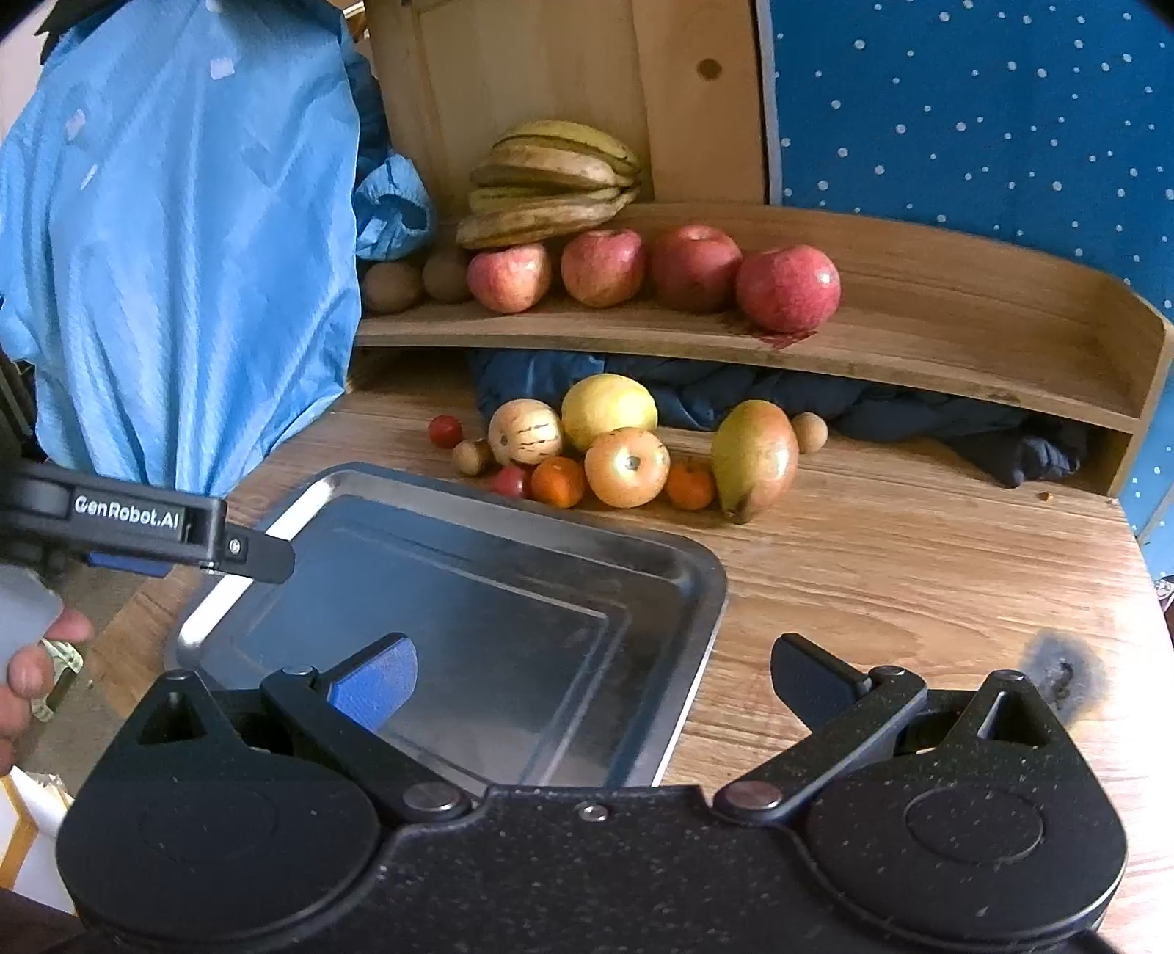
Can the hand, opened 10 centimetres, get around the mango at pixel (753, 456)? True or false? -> true
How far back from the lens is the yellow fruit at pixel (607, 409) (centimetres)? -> around 34 centimetres
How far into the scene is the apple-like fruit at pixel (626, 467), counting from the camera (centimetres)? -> around 31 centimetres
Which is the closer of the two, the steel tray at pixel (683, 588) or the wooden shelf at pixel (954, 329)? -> the steel tray
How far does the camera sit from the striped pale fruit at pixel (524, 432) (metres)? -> around 0.34 metres
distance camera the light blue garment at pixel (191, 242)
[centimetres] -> around 30 centimetres
